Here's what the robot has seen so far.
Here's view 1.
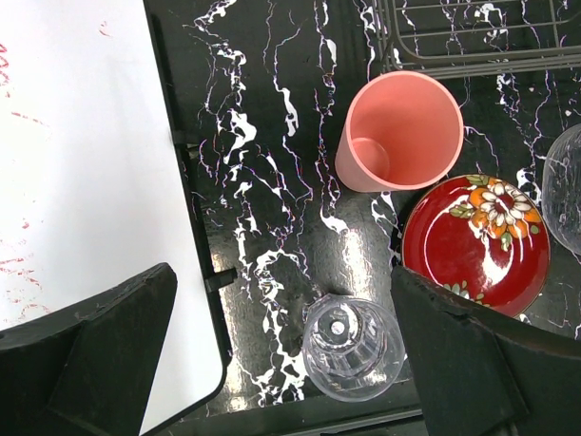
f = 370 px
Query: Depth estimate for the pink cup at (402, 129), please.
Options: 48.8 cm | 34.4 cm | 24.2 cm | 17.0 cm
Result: 34.4 cm
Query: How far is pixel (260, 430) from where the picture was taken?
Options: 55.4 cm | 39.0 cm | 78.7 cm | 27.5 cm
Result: 39.0 cm
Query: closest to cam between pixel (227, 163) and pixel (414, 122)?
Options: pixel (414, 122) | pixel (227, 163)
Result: pixel (414, 122)
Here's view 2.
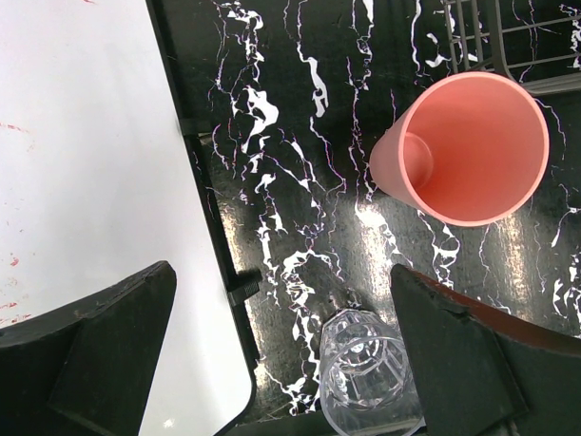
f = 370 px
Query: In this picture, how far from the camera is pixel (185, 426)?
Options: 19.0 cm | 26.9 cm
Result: 26.9 cm
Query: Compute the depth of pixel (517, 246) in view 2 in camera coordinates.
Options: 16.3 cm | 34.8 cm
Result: 34.8 cm
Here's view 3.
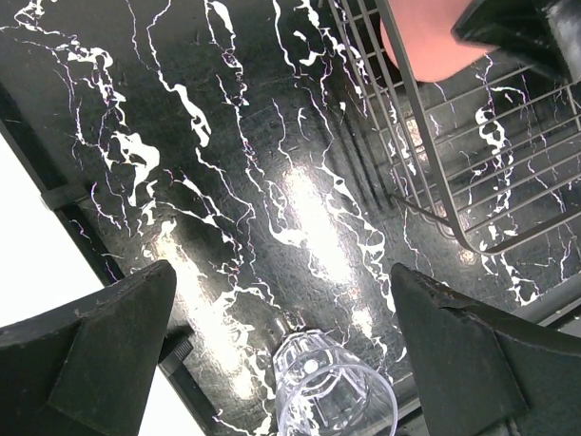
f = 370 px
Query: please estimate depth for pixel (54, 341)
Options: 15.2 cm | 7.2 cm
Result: 7.2 cm
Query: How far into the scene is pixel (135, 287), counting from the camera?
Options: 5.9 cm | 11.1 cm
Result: 11.1 cm
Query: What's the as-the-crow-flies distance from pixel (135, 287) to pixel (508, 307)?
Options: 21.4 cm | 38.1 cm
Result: 38.1 cm
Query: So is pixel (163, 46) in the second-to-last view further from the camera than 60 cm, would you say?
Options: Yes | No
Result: No
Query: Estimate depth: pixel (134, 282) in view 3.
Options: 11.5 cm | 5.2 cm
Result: 11.5 cm
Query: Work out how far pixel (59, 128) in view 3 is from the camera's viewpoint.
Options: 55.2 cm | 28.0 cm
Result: 28.0 cm
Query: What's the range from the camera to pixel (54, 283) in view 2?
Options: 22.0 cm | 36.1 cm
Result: 22.0 cm
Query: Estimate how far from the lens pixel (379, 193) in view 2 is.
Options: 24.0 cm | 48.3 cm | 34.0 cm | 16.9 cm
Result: 34.0 cm
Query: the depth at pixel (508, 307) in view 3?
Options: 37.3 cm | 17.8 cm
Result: 37.3 cm
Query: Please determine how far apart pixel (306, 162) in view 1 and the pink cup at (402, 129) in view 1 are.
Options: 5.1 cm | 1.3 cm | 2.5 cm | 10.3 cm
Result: 10.3 cm
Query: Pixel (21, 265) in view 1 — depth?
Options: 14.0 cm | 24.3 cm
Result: 24.3 cm
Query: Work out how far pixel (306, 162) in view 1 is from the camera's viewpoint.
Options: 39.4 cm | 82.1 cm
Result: 39.4 cm
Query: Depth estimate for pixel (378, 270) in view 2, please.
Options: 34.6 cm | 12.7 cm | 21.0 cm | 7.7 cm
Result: 34.6 cm
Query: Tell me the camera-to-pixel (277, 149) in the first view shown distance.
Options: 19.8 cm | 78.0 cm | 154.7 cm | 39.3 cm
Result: 39.3 cm
